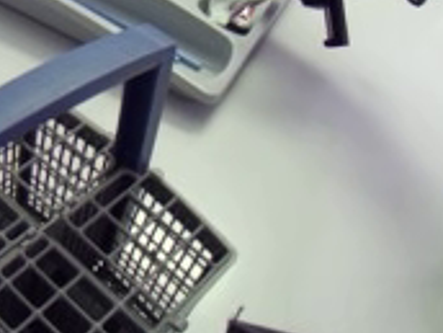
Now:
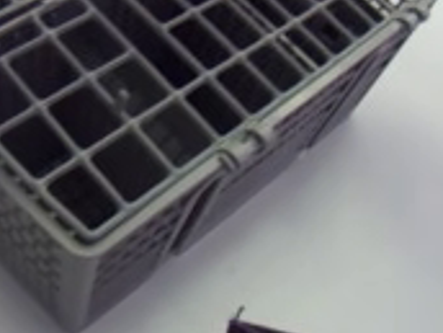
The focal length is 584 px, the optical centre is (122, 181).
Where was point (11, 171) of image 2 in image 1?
out of view
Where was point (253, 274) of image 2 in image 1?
out of view
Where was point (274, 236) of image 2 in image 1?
out of view
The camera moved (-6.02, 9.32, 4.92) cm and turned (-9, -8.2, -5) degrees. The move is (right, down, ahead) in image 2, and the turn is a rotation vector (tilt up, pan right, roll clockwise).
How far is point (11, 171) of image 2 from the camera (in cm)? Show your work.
Match in image 1: out of view, so can't triangulate
Estimated depth ≈ 15.6 cm
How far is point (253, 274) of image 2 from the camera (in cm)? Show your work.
Match in image 1: out of view, so can't triangulate
Estimated depth ≈ 27.6 cm
